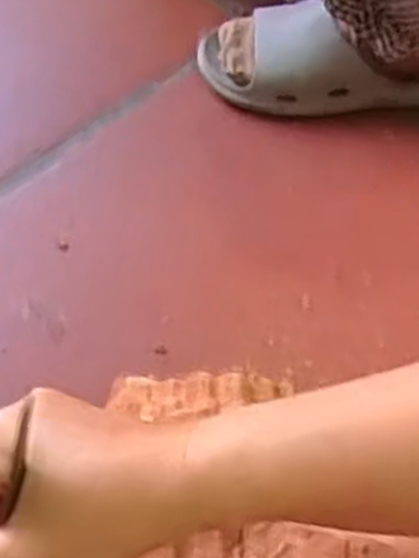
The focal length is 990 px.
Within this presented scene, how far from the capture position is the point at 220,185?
77.2cm

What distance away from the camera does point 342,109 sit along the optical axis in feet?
2.723

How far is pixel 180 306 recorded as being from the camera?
73.6cm

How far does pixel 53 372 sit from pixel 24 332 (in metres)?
0.038

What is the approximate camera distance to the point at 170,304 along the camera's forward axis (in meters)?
0.737

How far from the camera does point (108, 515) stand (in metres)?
0.366

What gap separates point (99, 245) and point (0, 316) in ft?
0.298

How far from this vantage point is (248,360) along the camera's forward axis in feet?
2.336

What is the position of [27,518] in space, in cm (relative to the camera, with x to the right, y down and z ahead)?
(-6.7, 8.7, 37.0)

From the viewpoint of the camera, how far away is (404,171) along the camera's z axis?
0.787 metres

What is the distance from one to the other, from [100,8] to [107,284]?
33.7 centimetres

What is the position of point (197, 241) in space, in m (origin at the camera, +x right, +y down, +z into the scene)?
(-0.009, -0.029, 0.756)

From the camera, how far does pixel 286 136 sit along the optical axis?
821 mm

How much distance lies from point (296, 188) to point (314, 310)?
104 millimetres

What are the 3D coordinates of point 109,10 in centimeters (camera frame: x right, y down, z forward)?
(-9.7, -26.2, 94.3)

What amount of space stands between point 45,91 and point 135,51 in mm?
97

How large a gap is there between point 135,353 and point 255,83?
0.260m

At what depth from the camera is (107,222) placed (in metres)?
0.759
